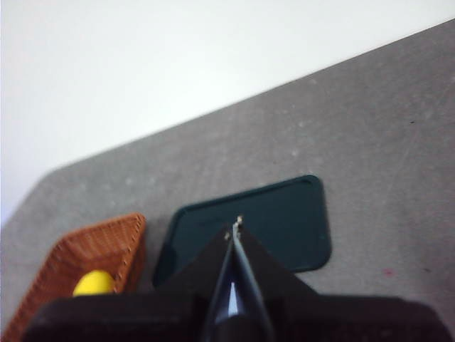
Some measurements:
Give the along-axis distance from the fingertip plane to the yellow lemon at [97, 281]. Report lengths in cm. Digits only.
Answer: 26.9
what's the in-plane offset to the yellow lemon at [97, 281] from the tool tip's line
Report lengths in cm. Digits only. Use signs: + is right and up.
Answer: -19.5, -24.4
